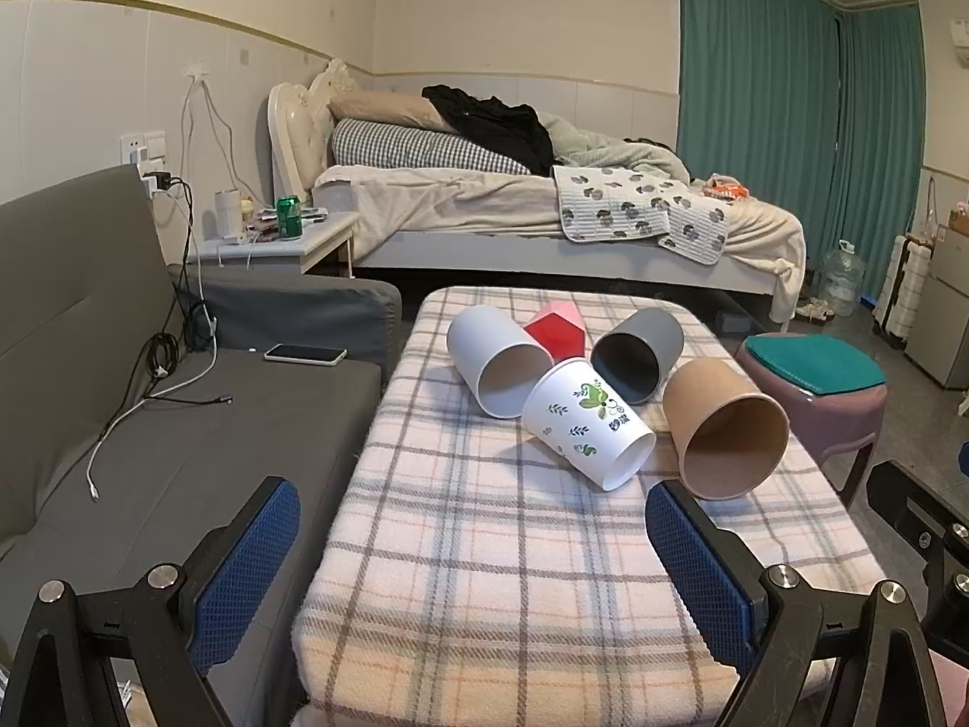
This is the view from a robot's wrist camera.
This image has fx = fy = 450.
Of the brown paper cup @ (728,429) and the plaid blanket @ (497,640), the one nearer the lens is the plaid blanket.
